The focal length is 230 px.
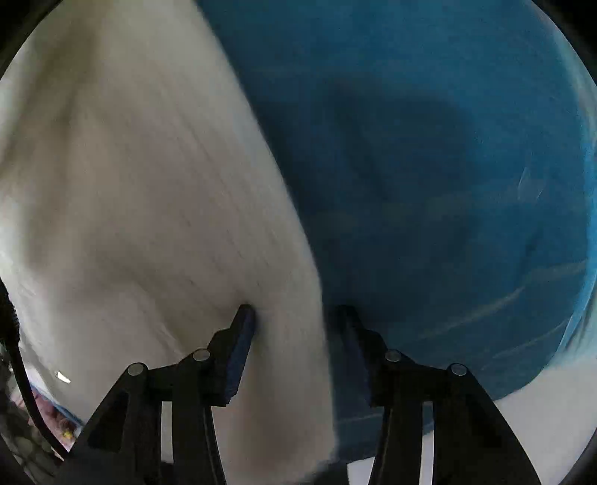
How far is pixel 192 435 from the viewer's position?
0.04 meters
